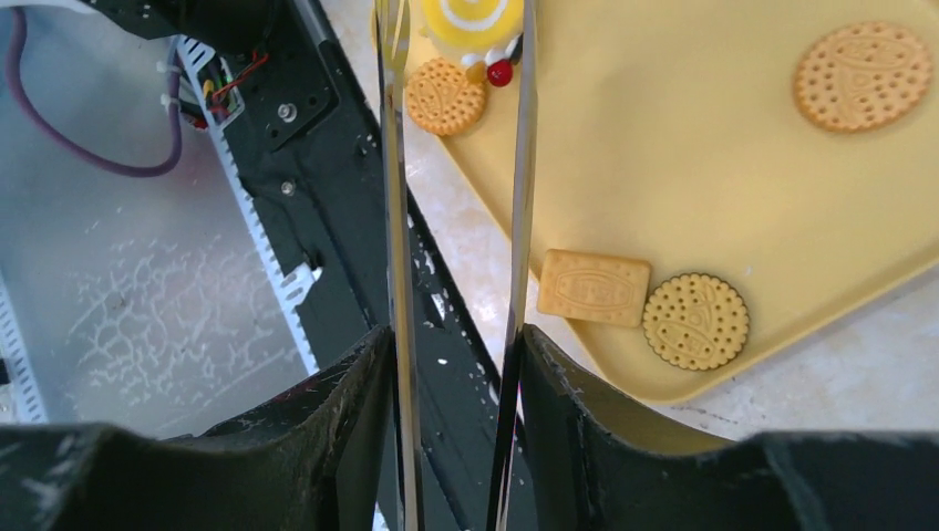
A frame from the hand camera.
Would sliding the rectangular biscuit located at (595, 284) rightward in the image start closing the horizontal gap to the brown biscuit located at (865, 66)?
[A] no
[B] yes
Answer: B
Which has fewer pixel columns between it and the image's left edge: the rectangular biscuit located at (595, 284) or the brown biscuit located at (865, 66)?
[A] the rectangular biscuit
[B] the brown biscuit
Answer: A
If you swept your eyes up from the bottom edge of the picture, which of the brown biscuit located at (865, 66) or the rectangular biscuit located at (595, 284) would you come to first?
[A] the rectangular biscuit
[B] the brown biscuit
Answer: A
